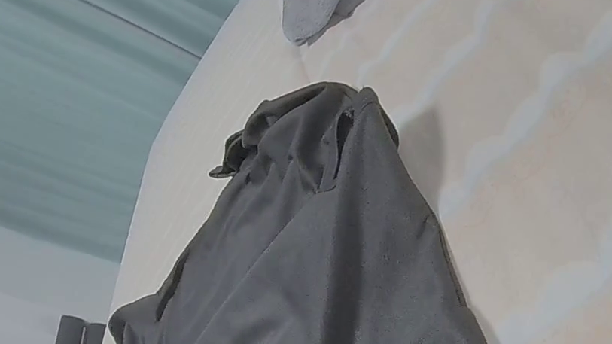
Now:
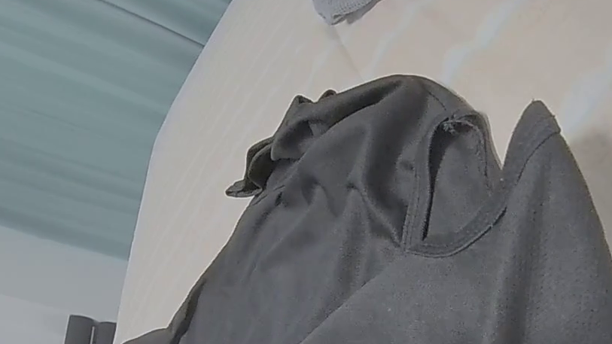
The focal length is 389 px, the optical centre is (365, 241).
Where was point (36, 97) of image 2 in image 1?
[38, 101]
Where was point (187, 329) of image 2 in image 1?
[173, 293]
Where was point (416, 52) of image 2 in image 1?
[344, 67]
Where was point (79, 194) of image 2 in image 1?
[75, 197]
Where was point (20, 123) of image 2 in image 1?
[22, 126]
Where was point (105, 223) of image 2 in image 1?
[98, 225]
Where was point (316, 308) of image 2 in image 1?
[266, 247]
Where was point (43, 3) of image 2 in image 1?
[49, 13]
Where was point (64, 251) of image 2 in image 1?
[57, 252]
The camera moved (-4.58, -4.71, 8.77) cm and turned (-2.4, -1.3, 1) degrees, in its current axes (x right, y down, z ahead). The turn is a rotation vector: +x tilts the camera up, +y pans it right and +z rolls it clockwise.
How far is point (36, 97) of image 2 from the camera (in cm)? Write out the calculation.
Match in image 1: (38, 101)
Lens distortion: too large to triangulate
Depth: about 139.2 cm
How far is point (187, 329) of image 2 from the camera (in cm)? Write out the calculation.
Match in image 1: (173, 293)
Lens distortion: too large to triangulate
Depth: about 41.6 cm
